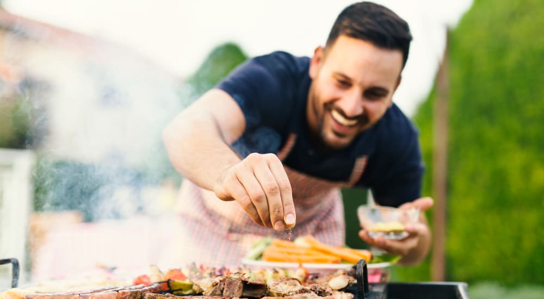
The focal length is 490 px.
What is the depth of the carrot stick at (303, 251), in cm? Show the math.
Edge pixels: (264, 250), (335, 256)
Physical size ≈ 29.7 cm
Size in the image = √((335 − 264)² + (256 − 250)²) = 71 px
Depth = focal length × physical size ÷ size in the image = 490 × 29.7 ÷ 71 = 205.0 cm
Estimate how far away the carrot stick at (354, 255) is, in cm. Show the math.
Edge pixels: (336, 253), (371, 258)
Physical size ≈ 15.3 cm
Size in the image = √((371 − 336)² + (258 − 253)²) = 35 px
Depth = focal length × physical size ÷ size in the image = 490 × 15.3 ÷ 35 = 214.2 cm
